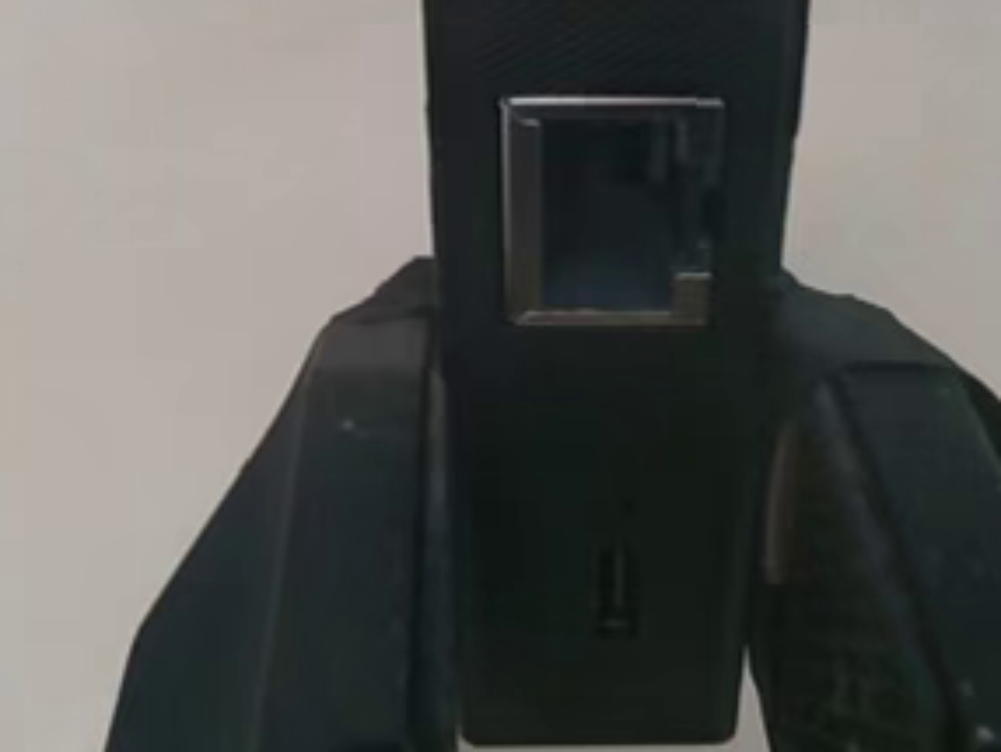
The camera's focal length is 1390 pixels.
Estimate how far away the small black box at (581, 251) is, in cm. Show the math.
Physical size ~ 1.9 cm
Edge pixels: (435, 251), (782, 251)
Size in pixels = 782 - 435 = 347 px
Distance from the camera = focal length * physical size / size in pixels = 1390 * 1.9 / 347 = 7.6 cm
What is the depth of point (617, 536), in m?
0.082
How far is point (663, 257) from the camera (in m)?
0.075
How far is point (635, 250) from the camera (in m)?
0.075
